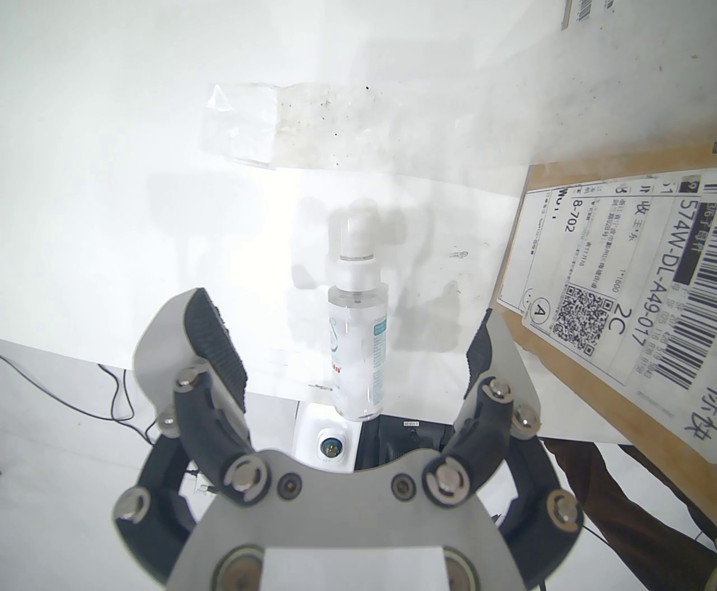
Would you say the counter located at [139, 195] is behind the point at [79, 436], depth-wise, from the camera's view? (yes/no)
no
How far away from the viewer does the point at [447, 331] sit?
20.8 cm
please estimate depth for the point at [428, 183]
17.2 cm
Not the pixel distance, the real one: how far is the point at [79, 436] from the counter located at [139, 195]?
143.6 cm
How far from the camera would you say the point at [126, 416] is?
97.7 cm
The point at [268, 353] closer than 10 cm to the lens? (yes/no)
no
